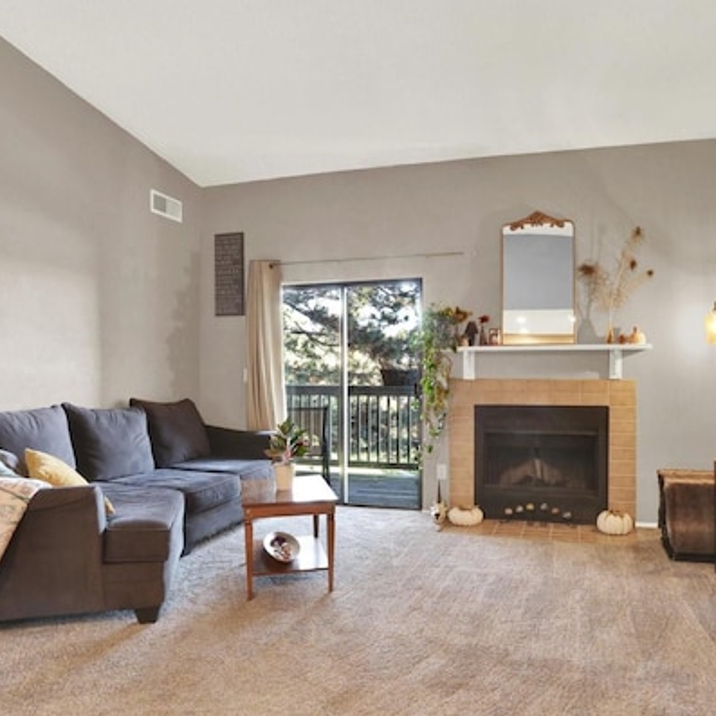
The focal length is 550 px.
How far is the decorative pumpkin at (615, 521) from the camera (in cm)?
402.0
